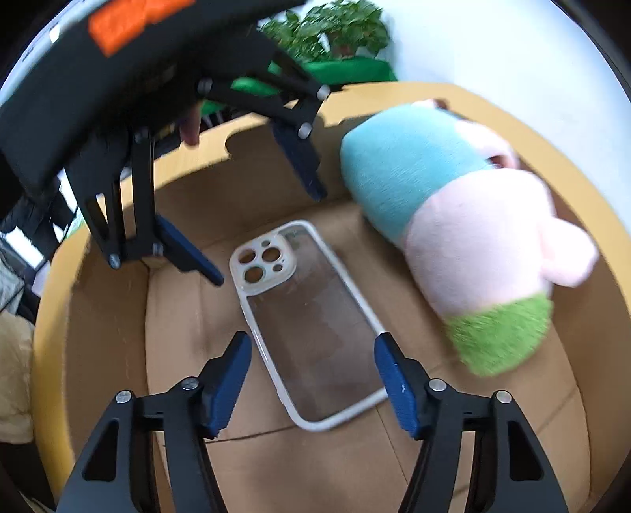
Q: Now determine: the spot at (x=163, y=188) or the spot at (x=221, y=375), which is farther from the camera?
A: The spot at (x=163, y=188), by depth.
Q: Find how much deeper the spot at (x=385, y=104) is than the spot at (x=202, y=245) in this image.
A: Roughly 15.3 cm.
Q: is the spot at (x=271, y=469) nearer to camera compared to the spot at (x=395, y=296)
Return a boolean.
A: True
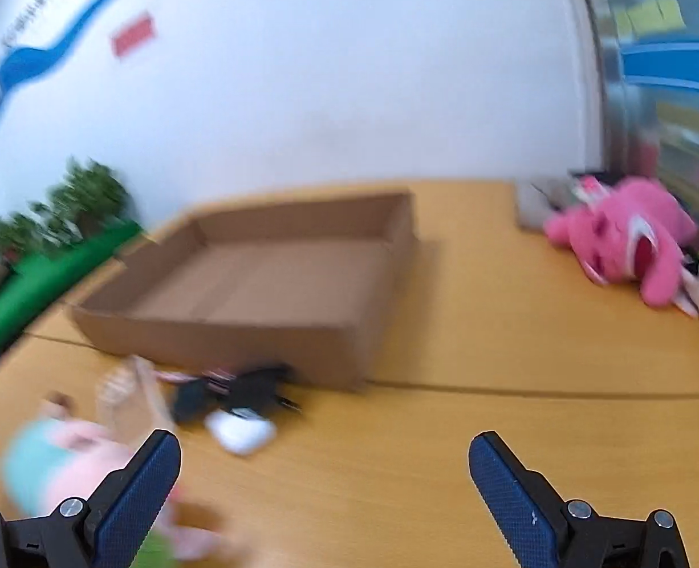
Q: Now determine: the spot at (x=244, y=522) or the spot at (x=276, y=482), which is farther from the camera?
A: The spot at (x=276, y=482), by depth.
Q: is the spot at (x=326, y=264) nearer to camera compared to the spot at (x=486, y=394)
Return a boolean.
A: False
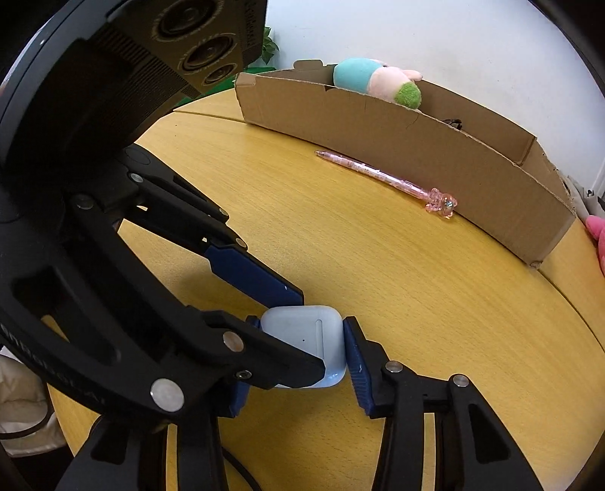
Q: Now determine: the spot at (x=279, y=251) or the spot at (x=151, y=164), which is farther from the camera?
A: The spot at (x=279, y=251), by depth.
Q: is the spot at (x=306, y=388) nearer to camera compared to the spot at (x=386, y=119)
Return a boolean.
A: True
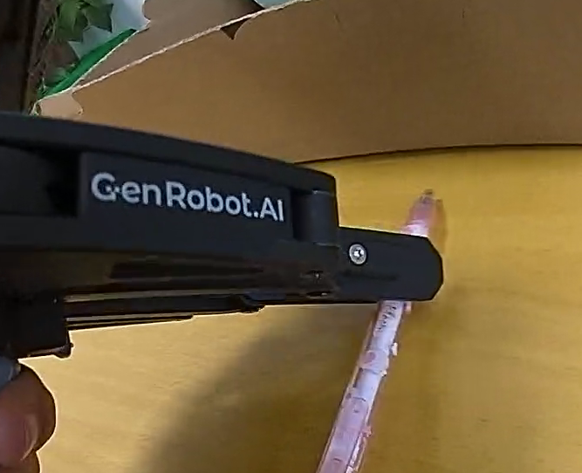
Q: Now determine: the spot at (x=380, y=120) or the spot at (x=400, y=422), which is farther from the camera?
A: The spot at (x=380, y=120), by depth.
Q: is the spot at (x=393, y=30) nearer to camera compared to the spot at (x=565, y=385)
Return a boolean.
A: False
